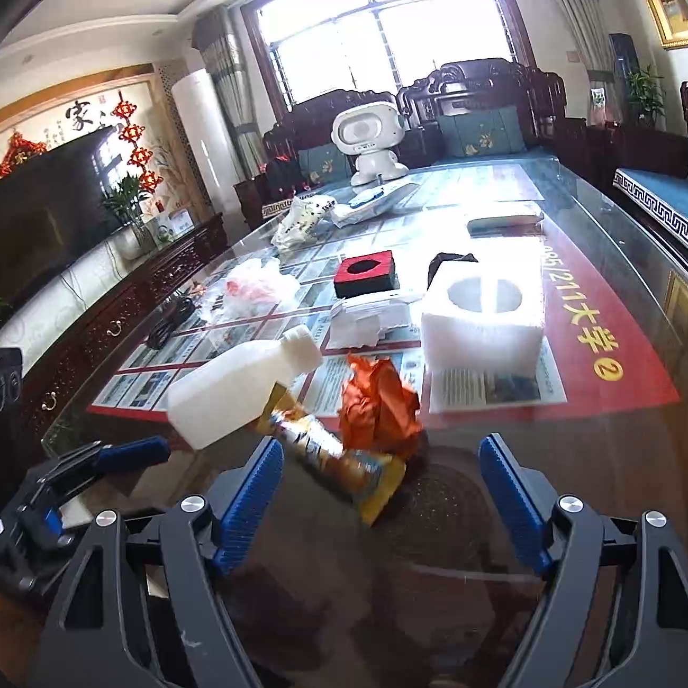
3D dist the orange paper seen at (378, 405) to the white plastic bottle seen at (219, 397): 5 in
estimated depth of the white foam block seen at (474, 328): 8 in
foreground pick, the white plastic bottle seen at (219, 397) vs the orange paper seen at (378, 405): the orange paper
